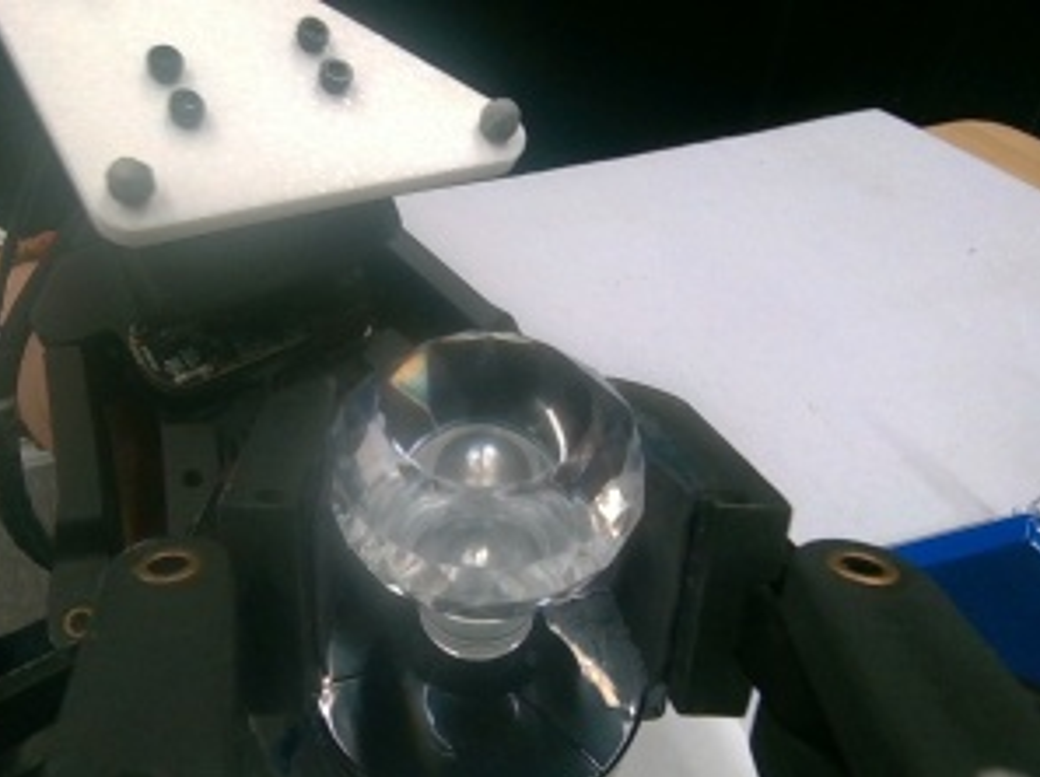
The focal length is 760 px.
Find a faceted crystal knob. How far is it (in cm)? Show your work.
Location: (484, 442)
Endpoints: (396, 372), (583, 585)
Span in the image = sqrt((583 - 396)**2 + (585 - 372)**2) = 283 px
Actual span ~ 3.0 cm
Distance = focal length * actual span / span in the image = 760 * 3.0 / 283 = 8.1 cm
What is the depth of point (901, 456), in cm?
28.4
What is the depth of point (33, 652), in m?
0.305
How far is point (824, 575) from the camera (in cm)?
6.8
